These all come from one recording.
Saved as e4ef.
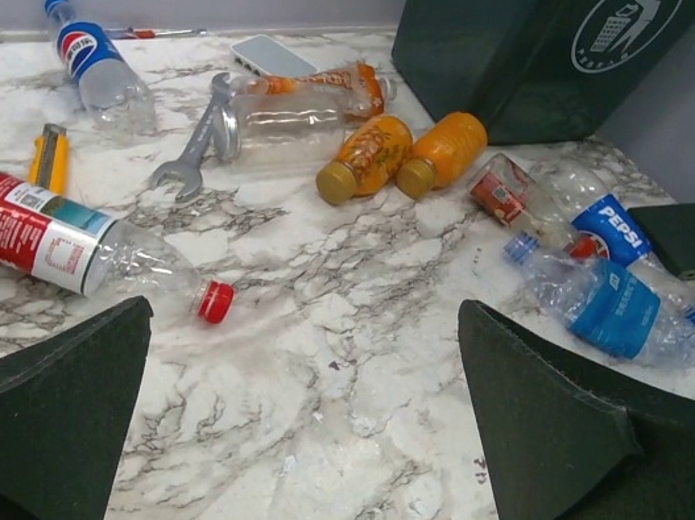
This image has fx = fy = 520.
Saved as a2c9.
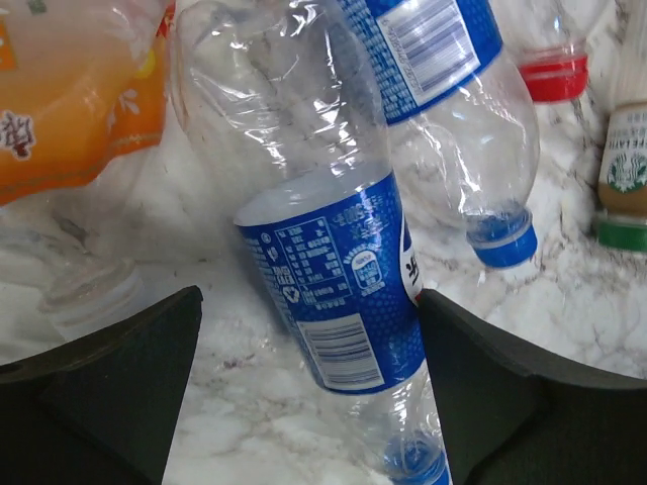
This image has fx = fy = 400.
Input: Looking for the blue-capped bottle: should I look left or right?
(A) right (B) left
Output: A
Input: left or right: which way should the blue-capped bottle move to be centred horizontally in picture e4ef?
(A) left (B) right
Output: B
